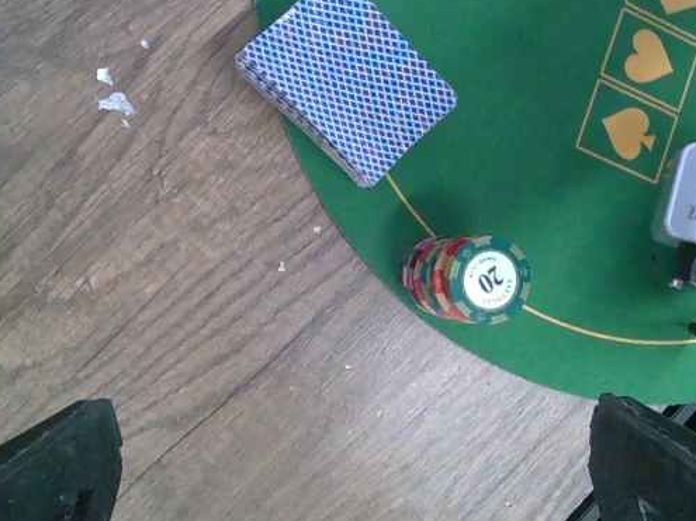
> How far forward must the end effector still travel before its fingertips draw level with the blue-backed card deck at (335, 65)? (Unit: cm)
approximately 19.2 cm
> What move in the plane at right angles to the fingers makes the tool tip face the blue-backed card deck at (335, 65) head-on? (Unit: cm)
left 0.8 cm; up 3.4 cm
